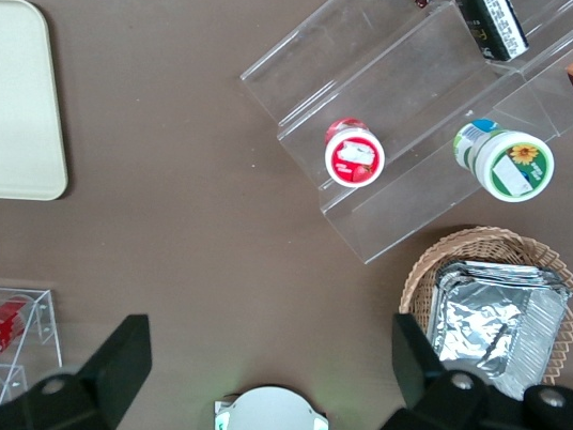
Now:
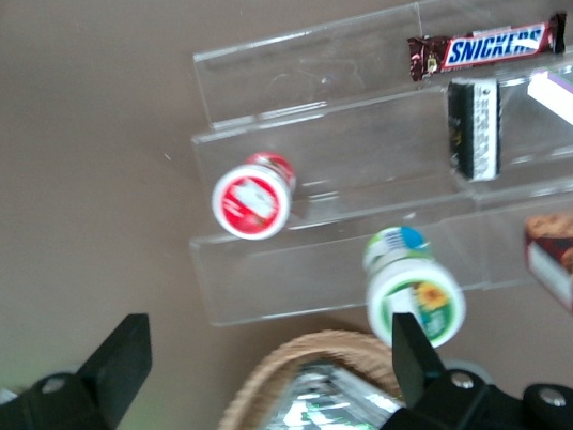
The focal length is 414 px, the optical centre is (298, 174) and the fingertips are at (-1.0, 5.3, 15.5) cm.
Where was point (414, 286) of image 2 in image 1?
[509, 151]
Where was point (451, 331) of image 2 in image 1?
[550, 170]
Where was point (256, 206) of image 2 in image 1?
[360, 159]
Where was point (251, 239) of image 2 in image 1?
[367, 184]
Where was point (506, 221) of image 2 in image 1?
[549, 79]
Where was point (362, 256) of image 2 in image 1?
[454, 156]
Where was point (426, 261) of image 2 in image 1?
[506, 132]
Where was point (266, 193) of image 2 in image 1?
[363, 145]
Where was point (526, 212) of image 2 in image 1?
[562, 63]
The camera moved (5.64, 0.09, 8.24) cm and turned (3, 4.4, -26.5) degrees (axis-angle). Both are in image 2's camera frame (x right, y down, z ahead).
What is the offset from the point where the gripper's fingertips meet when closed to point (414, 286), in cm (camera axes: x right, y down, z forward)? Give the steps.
In image 1: (509, 151)
Lens distortion: small
Corrected for the turn = (509, 151) rotated by (-3, -4.4, 26.5) degrees = (456, 259)
Shift in x = 456 - 414 = 42 px
Pixels from centre = 456 - 298 = 158 px
Depth = (focal length * move right - pixels from centre * move ahead) / shift = (414 * 5.64 - 158 * 8.24) / 42 = (2334.96 - 1301.92) / 42 = 1033.04 / 42 = 24.6 cm
Right of the camera = (x - centre x) * depth / focal length = (414 - 298) * 24.6 / 414 = 6.9 cm
Down from the camera = (y - centre y) * depth / focal length = (286 - 174) * 24.6 / 414 = 6.7 cm
Offset = (right, down, depth) - fingertips = (6.9, 6.7, 24.6) - (-1.0, 5.3, 15.5) = (7.9, 1.4, 9.1) cm
Would closing now pinch that exact spot? no
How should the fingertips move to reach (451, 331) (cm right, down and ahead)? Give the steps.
In image 1: (550, 170)
Lens distortion: small
Corrected for the turn = (550, 170) rotated by (-3, -4.4, 26.5) degrees = (483, 293)
Shift in y = 293 - 331 = -38 px
Pixels from centre = 293 - 174 = 119 px
Depth = (focal length * move down - pixels from centre * move ahead) / shift = (414 * 0.09 - 119 * 8.24) / (-38) = (37.26 - 980.56) / (-38) = -943.3 / (-38) = 24.8 cm
Right of the camera = (x - centre x) * depth / focal length = (451 - 298) * 24.8 / 414 = 9.2 cm
Down from the camera = (y - centre y) * depth / focal length = (331 - 174) * 24.8 / 414 = 9.4 cm
Offset = (right, down, depth) - fingertips = (9.2, 9.4, 24.8) - (-1.0, 5.3, 15.5) = (10.2, 4.1, 9.3) cm
Would closing now pinch that exact spot? no
